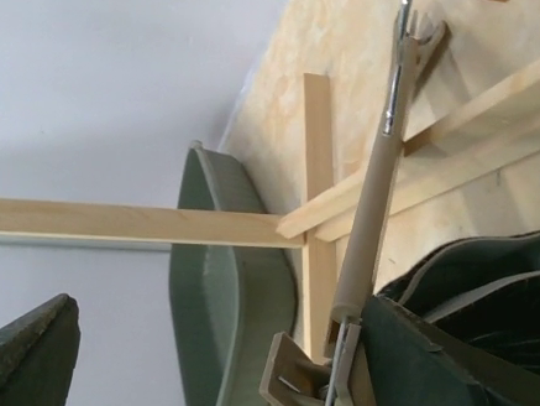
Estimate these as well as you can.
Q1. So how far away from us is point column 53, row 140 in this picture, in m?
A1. The camera is 0.744 metres from point column 53, row 140.

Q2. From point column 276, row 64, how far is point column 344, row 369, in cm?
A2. That's roughly 50.2 centimetres.

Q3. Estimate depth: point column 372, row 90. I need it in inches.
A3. That's 15.4 inches.

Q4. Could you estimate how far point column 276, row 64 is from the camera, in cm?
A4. Approximately 60.0 centimetres.

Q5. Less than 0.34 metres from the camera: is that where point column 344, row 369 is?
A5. yep

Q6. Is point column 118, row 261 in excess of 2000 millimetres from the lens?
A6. nope

